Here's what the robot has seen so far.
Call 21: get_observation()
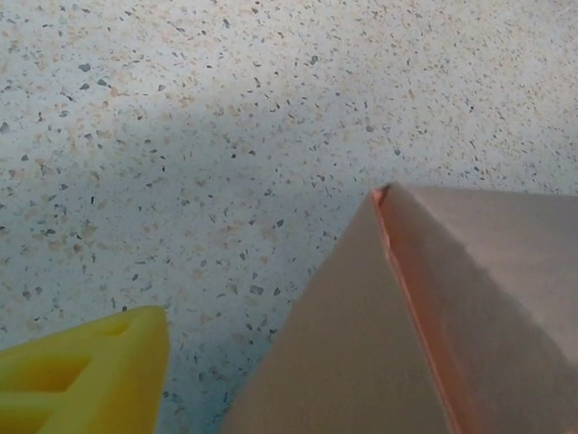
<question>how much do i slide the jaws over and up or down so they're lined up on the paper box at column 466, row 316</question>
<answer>3 centimeters to the right, 3 centimeters up</answer>
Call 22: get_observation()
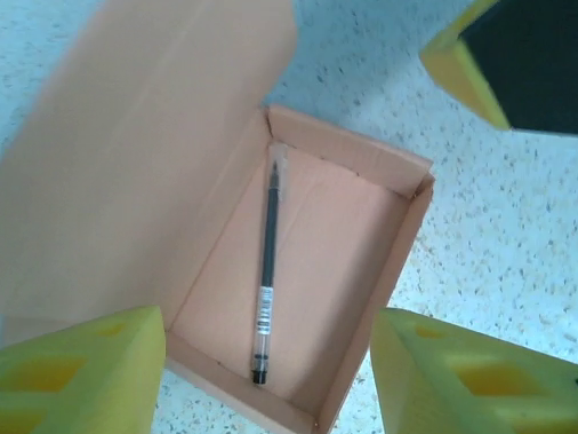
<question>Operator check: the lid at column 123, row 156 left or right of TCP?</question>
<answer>left</answer>
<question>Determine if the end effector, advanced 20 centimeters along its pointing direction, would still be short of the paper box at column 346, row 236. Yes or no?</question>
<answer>no</answer>
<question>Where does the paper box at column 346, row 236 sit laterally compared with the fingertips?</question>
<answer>5 centimeters to the right</answer>
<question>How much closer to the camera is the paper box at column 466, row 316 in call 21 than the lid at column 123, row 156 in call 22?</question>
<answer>11 centimeters</answer>
